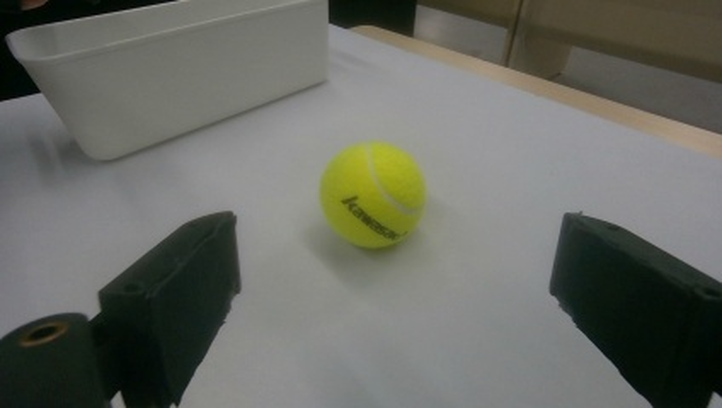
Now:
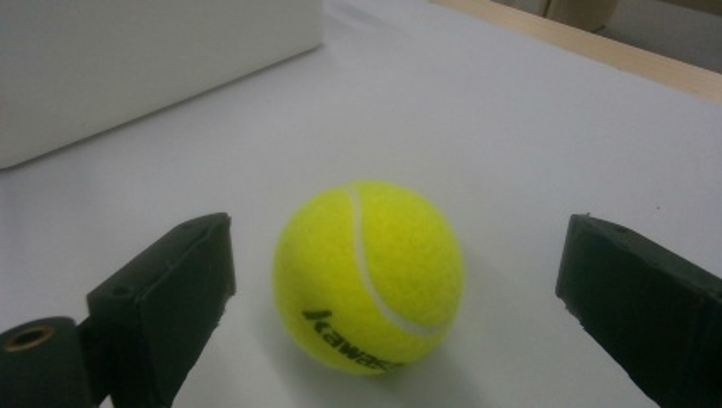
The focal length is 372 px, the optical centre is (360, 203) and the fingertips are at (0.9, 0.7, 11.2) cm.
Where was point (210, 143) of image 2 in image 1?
[252, 144]
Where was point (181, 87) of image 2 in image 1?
[229, 107]
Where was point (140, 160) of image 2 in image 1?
[205, 155]
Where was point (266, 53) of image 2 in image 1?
[288, 84]
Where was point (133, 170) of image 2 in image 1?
[202, 161]
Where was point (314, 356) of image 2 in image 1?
[345, 233]
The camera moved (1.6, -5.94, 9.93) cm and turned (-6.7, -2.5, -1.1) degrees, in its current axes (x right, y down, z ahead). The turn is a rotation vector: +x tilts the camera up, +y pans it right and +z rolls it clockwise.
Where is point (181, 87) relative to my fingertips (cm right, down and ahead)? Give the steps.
In image 1: (229, 107)
Lens distortion: small
With the camera's turn undone = (229, 107) rotated by (6.7, 2.5, 1.1) degrees = (245, 58)
Disparity in x = 245 - 181 = 64 px
Pixels from centre = 245 - 360 = -115 px
Depth = (focal length * move right - pixels from centre * move ahead) / disparity = (372 * 1.6 - (-115) * 9.93) / 64 = (595.2 - (-1141.95)) / 64 = 1737.15 / 64 = 27.1 cm
Right of the camera ≈ -13.2 cm
Down from the camera ≈ -8.6 cm
From the fingertips = (right, down, depth) - fingertips = (-13.2, -8.6, 27.1) - (0.9, 0.7, 11.2) = (-14.1, -9.3, 15.9) cm
Between the fingers? no
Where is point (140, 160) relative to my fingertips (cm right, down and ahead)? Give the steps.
In image 1: (205, 155)
Lens distortion: small
With the camera's turn undone = (205, 155) rotated by (6.7, 2.5, 1.1) degrees = (222, 108)
Disparity in x = 222 - 140 = 82 px
Pixels from centre = 222 - 360 = -138 px
Depth = (focal length * move right - pixels from centre * move ahead) / disparity = (372 * 1.6 - (-138) * 9.93) / 82 = (595.2 - (-1370.34)) / 82 = 1965.54 / 82 = 24.0 cm
Right of the camera ≈ -14.4 cm
Down from the camera ≈ -2.8 cm
From the fingertips = (right, down, depth) - fingertips = (-14.4, -2.8, 24.0) - (0.9, 0.7, 11.2) = (-15.3, -3.5, 12.8) cm
Between the fingers? no
